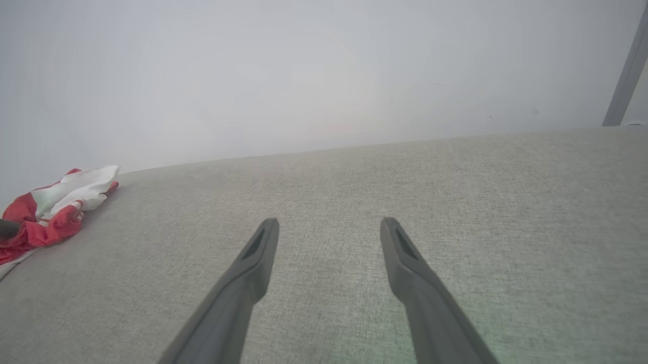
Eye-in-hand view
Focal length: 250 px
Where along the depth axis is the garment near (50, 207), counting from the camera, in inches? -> roughly 12.0 inches
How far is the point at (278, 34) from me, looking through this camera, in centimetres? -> roughly 41.9 centimetres
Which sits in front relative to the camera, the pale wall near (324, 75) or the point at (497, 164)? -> the point at (497, 164)
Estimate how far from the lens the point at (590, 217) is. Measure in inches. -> roughly 6.0 inches
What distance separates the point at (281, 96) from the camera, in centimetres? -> roughly 48.2 centimetres
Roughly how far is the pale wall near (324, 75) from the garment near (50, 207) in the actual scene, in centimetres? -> roughly 43.8 centimetres
